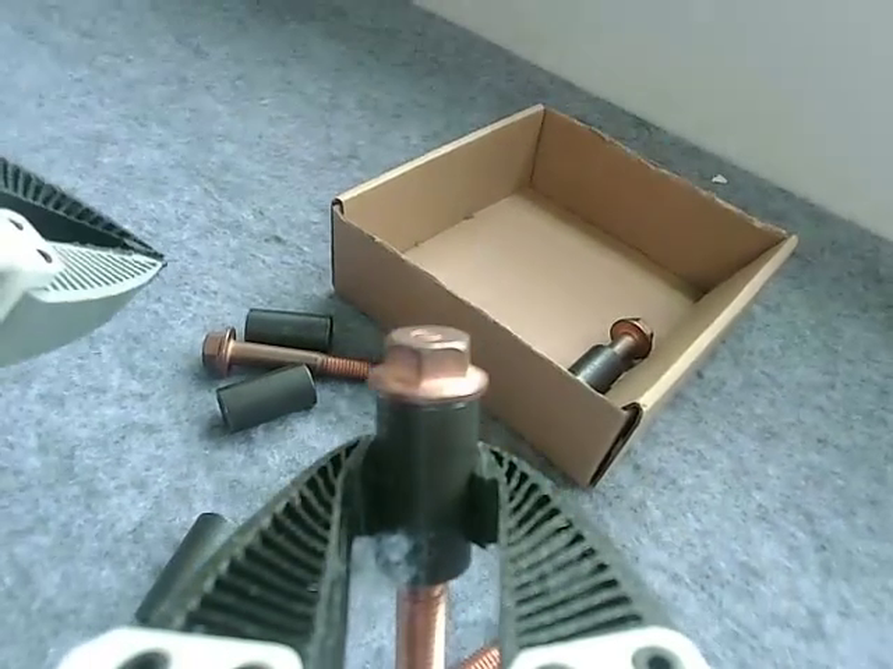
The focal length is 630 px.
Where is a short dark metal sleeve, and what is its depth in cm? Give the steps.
Pixel: (253, 403)
Edge pixels: (220, 412), (313, 383)
Apparent span = √((313 − 220)² + (412 − 383)²) = 97 px
Actual span ≈ 3.5 cm
Distance from the camera = focal length × actual span ÷ apparent span = 630 × 3.5 ÷ 97 = 22.7 cm
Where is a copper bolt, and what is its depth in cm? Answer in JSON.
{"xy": [420, 605], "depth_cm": 11.7}
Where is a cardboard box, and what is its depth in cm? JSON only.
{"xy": [532, 233], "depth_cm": 35.0}
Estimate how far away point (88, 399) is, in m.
0.240
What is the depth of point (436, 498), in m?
0.108
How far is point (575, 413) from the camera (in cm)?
22.4
